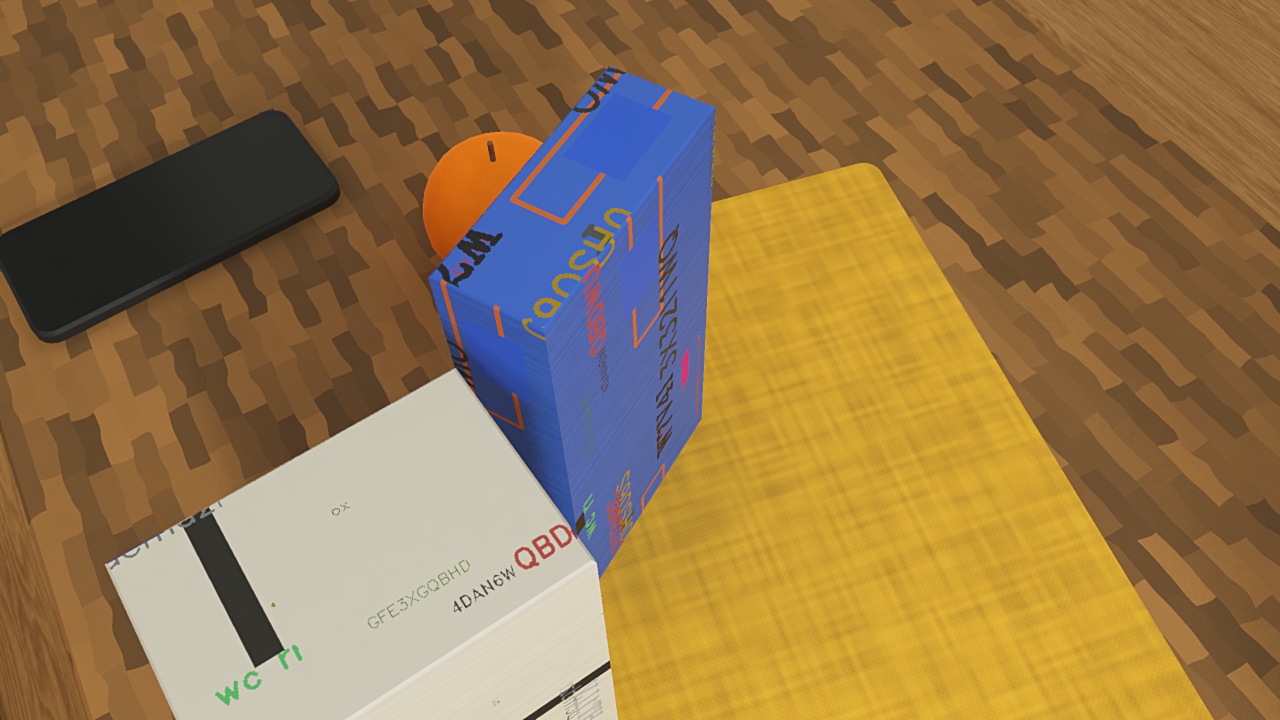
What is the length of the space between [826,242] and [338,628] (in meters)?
0.335

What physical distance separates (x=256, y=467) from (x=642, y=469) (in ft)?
0.543

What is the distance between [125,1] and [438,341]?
30.7cm

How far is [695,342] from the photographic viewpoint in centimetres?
41.2

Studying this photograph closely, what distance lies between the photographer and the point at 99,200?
1.762 ft

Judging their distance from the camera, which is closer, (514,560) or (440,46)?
(514,560)

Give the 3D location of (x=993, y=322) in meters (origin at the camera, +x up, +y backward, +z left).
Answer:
(0.017, -0.497, -0.156)

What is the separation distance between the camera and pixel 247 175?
1.785 ft

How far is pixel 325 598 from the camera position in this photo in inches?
9.95

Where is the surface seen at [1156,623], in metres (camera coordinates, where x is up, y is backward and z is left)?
(-0.098, -0.420, -0.193)

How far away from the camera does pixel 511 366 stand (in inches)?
12.06

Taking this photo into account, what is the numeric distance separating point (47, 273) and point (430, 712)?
1.171ft

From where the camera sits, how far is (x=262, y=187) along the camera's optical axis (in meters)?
0.539

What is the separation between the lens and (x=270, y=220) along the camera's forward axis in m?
0.528

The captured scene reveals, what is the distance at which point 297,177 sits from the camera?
1.780 ft

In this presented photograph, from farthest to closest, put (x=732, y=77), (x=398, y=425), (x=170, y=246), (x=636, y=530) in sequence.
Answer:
(x=732, y=77)
(x=170, y=246)
(x=636, y=530)
(x=398, y=425)

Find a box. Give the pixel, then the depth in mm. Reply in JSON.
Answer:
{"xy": [593, 302], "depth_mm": 302}

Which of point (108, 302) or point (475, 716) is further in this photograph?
point (108, 302)
